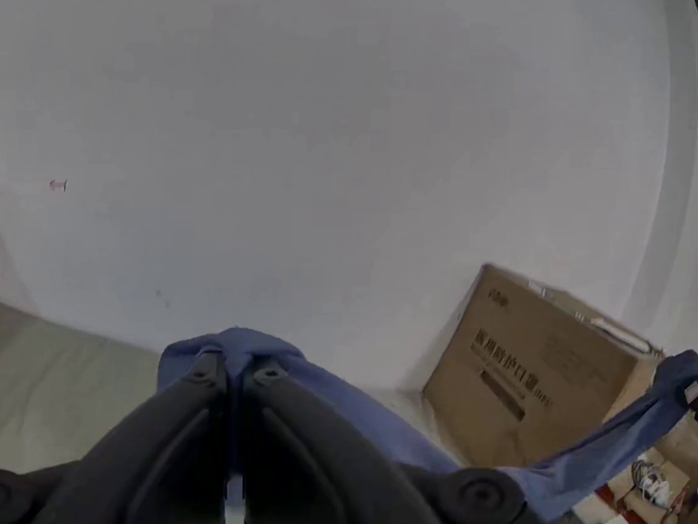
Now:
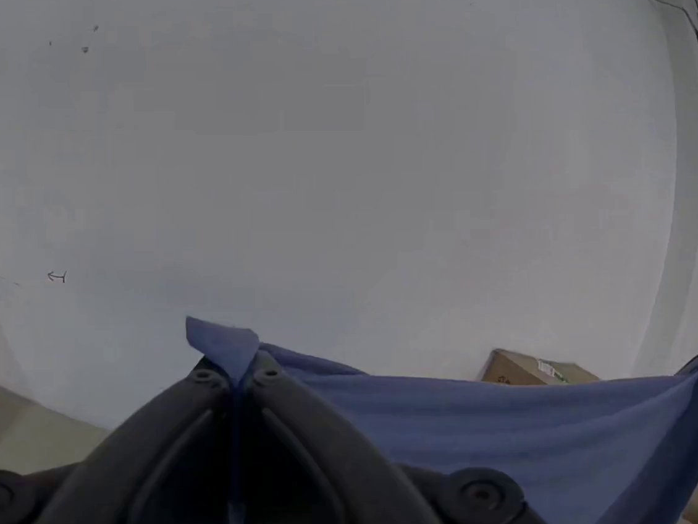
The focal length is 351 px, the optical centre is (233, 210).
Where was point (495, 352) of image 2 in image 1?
[485, 267]
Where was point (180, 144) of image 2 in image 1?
[174, 51]
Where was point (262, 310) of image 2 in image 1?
[255, 208]
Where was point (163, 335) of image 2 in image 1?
[160, 235]
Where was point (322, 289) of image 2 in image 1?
[313, 188]
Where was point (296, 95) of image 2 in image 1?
[284, 6]
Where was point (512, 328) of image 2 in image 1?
[501, 244]
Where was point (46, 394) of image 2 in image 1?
[47, 307]
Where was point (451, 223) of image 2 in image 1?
[436, 131]
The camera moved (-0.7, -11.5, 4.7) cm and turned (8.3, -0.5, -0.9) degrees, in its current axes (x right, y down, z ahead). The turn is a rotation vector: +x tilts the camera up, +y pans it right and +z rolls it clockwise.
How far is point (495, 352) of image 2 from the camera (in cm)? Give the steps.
Same point in image 1: (485, 267)
Lens distortion: too large to triangulate
Estimated depth ≈ 81.8 cm
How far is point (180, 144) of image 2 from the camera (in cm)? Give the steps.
Same point in image 1: (174, 51)
Lens distortion: too large to triangulate
Estimated depth ≈ 77.1 cm
